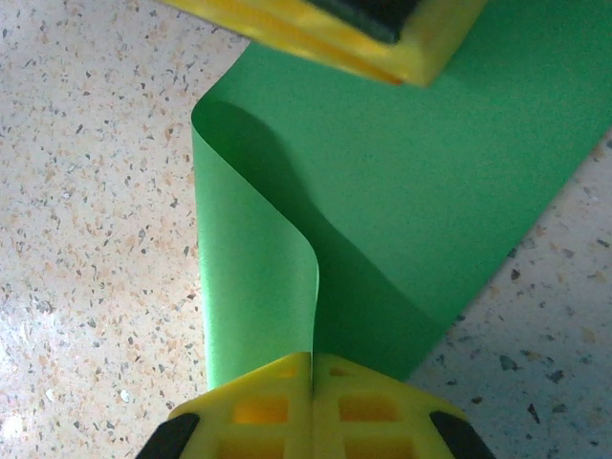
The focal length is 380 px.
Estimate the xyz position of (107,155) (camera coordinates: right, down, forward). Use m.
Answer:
(-0.077, -0.030, 0.143)

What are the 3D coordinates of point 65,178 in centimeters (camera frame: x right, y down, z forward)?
(-9.9, -2.2, 15.1)

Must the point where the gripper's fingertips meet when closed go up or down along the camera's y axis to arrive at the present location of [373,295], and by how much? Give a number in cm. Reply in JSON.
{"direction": "up", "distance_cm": 1.8}

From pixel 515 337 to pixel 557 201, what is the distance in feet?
0.109

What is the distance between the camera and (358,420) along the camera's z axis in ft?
0.234

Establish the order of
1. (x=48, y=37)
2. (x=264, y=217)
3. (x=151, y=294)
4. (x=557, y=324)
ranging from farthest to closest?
1. (x=48, y=37)
2. (x=151, y=294)
3. (x=264, y=217)
4. (x=557, y=324)

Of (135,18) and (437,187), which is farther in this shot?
(135,18)

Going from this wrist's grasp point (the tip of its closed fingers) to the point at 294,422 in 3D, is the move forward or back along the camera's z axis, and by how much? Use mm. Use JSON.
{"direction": "back", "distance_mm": 32}

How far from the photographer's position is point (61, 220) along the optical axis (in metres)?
0.151

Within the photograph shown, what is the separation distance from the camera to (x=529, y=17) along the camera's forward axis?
8.5 cm

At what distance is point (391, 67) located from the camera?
0.207ft

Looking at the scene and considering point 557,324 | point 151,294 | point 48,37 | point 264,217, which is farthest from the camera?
point 48,37

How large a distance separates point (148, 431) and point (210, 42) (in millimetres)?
135

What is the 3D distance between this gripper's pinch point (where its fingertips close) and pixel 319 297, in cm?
2.0

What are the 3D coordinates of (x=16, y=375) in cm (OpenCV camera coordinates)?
(-12.3, 6.0, 15.7)

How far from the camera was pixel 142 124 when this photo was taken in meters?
0.136

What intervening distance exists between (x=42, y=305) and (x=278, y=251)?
11.4 cm

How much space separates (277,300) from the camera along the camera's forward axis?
0.352 ft

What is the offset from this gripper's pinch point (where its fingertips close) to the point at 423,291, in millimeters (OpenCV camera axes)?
(28, -20, 1)

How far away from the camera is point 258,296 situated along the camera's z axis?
110mm

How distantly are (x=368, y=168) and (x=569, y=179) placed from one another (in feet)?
0.152

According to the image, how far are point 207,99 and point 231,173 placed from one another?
2.8 centimetres

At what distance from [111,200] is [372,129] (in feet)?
0.332

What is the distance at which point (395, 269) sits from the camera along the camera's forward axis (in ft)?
0.316

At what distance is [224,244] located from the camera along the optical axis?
115mm

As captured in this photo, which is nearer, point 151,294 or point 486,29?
point 486,29

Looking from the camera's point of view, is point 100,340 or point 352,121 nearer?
point 352,121
